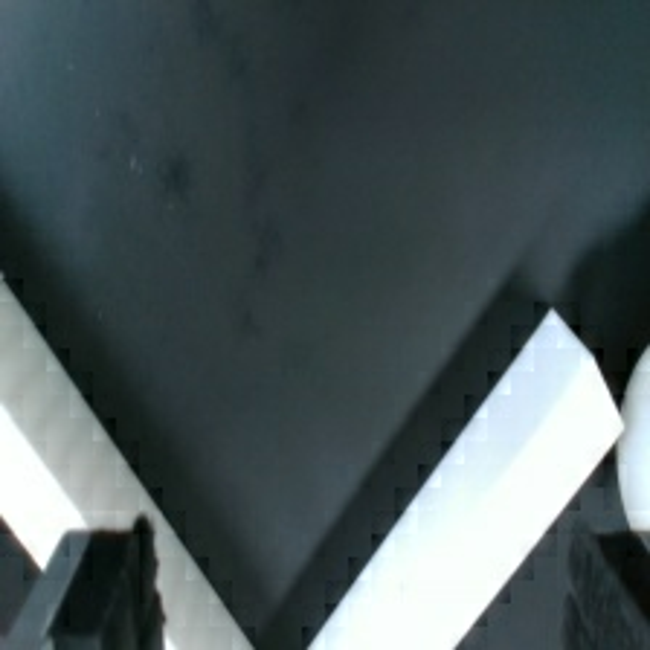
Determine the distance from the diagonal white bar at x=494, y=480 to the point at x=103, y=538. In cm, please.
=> About 13.2cm apart.
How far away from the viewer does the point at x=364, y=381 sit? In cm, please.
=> 18.8cm from the camera.
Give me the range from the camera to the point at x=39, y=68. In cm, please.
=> 16.3cm.
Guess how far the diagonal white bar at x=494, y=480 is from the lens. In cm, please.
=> Roughly 16.5cm from the viewpoint.
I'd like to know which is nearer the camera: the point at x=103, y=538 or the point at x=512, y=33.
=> The nearer one is the point at x=103, y=538.
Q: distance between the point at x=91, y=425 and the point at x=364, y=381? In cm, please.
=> roughly 10.8cm
